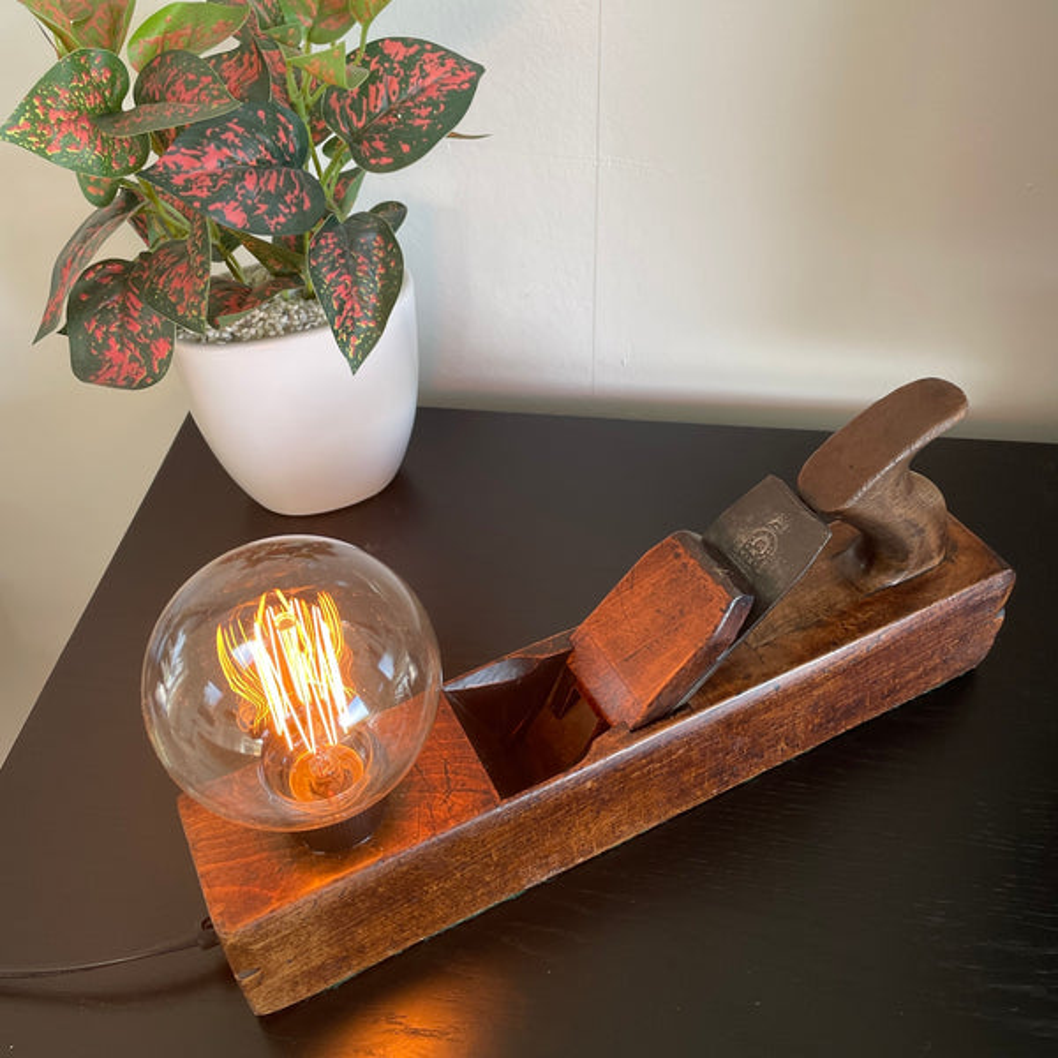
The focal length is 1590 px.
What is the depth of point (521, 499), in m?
0.91
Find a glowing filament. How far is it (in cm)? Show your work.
Location: (293, 686)
Edges: (263, 595), (330, 796)
Apparent size = √((330 - 263)² + (796 - 595)²) = 212 px
True size ≈ 9.3 cm
Depth = focal length · true size / apparent size = 1590 · 9.3 / 212 = 69.8 cm
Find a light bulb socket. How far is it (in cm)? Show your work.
Location: (346, 831)
Edges: (307, 845), (385, 813)
Apparent size = √((385 - 307)² + (845 - 813)²) = 84 px
True size ≈ 3.6 cm
Depth = focal length · true size / apparent size = 1590 · 3.6 / 84 = 68.1 cm
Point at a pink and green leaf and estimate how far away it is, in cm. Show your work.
Location: (245, 171)
Edges: (164, 154), (321, 187)
Apparent size = √((321 - 164)² + (187 - 154)²) = 160 px
True size ≈ 7.1 cm
Depth = focal length · true size / apparent size = 1590 · 7.1 / 160 = 70.6 cm
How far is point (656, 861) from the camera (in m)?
0.73
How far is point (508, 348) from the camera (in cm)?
96.6
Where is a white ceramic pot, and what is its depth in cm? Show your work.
Location: (307, 411)
Edges: (196, 424), (417, 401)
Apparent size = √((417 - 196)² + (424 - 401)²) = 222 px
True size ≈ 11.7 cm
Depth = focal length · true size / apparent size = 1590 · 11.7 / 222 = 83.8 cm
